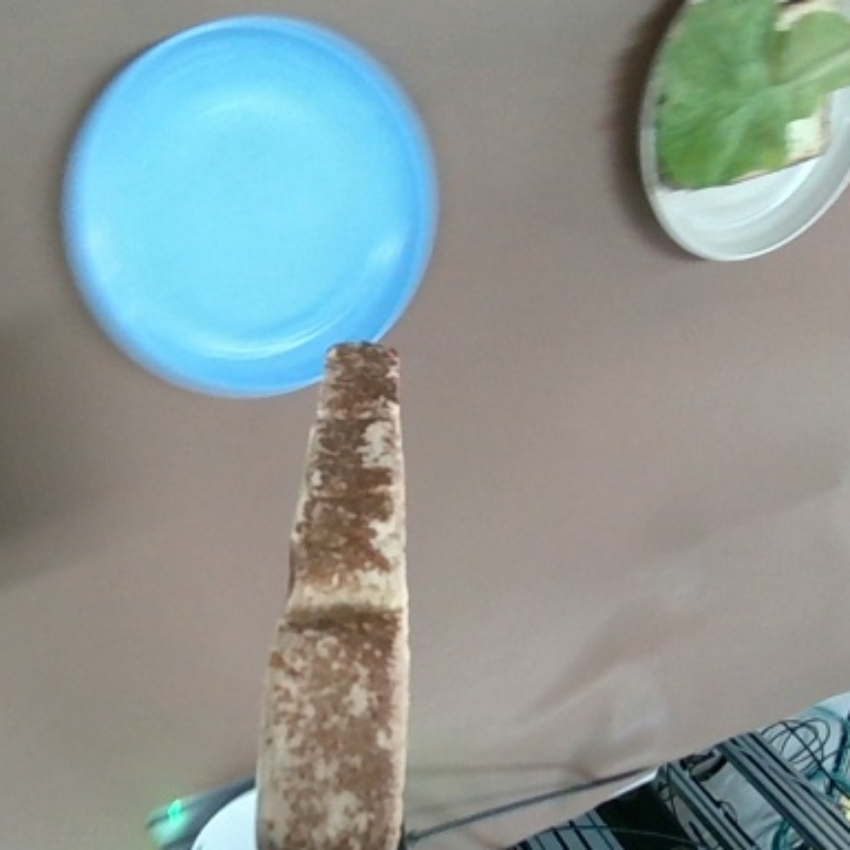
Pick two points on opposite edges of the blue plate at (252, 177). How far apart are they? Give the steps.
Physical size ≈ 20.6 cm
Opposite edges: (65, 206), (436, 206)
Size in pixels = 436 − 65 = 371 px
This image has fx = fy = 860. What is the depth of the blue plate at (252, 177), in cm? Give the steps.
Depth = focal length × physical size ÷ size in pixels = 860 × 20.6 ÷ 371 = 47.8 cm
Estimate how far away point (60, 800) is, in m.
0.639
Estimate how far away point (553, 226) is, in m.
0.564
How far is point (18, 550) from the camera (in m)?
0.529
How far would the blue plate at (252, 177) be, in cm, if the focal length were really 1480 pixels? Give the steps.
Depth = focal length × physical size ÷ size in pixels = 1480 × 20.6 ÷ 371 = 82.2 cm
